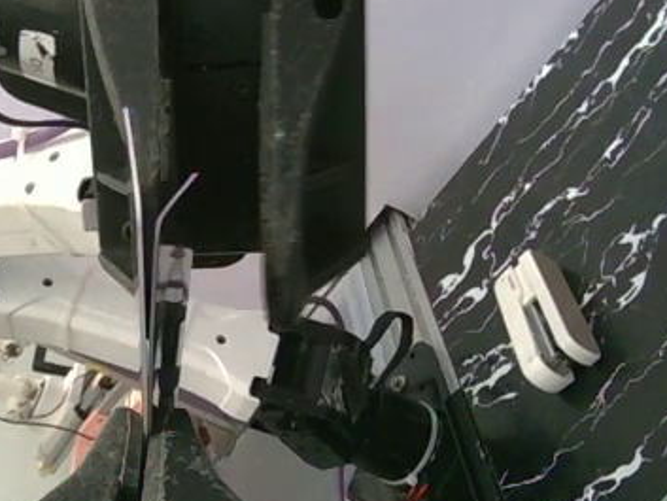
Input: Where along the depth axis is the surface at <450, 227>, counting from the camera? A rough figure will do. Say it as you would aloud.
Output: Seventy-four centimetres
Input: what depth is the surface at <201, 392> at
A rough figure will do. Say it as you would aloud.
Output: Fifty-three centimetres
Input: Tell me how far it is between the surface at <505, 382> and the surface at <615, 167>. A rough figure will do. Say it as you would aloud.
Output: Sixteen centimetres
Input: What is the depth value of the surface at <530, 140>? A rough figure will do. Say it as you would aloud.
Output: Seventy-one centimetres
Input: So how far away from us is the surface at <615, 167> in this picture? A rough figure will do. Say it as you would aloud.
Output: Sixty centimetres
